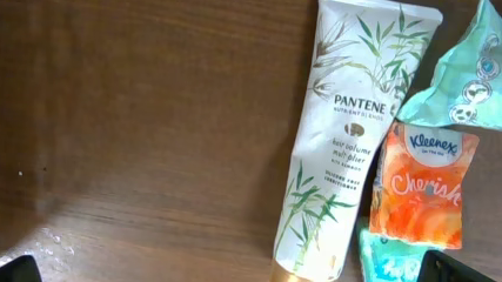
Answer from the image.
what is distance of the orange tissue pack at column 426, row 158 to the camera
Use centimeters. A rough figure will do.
The camera is 24 centimeters from the orange tissue pack at column 426, row 158.
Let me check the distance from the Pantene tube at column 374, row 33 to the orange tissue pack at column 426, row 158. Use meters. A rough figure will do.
0.08 meters
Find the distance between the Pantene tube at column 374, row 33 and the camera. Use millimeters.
Approximately 234 millimeters.
